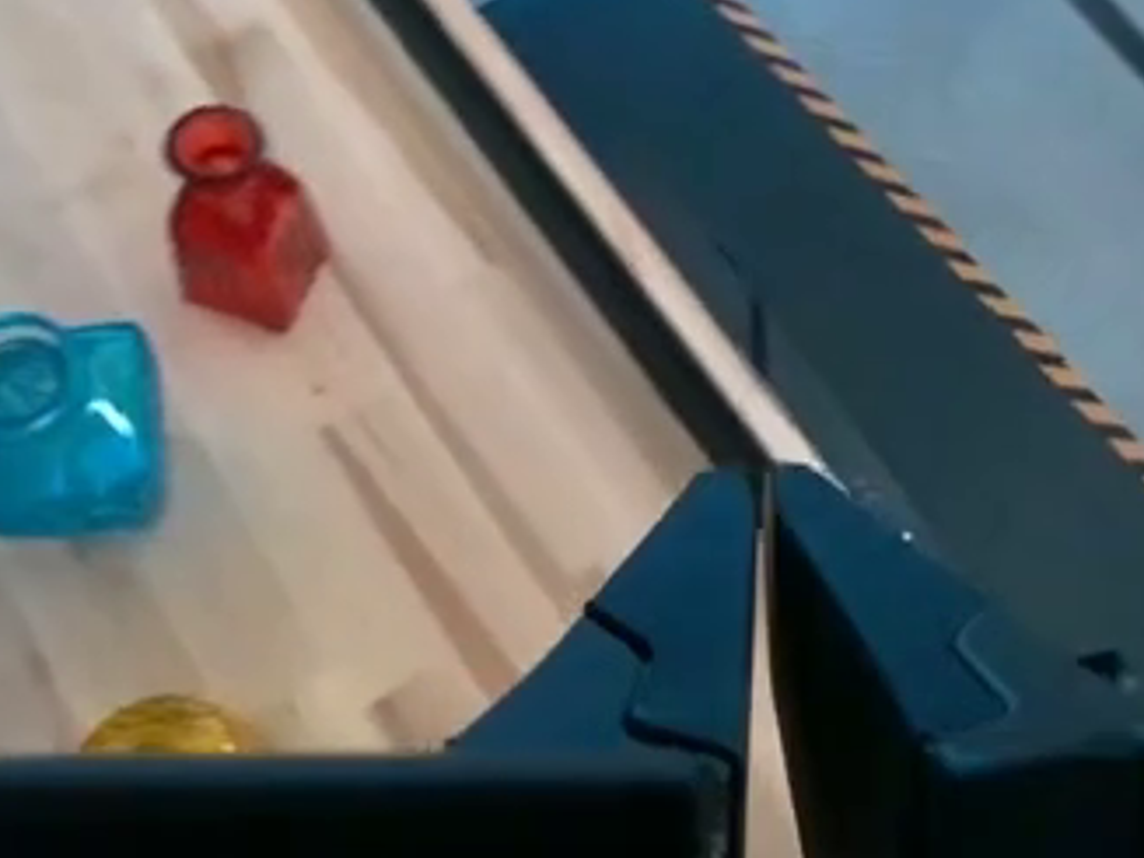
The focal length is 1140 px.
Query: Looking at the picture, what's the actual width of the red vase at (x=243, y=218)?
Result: Around 5.7 cm, I'd say.
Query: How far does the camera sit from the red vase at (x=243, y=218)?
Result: Approximately 45.7 cm.
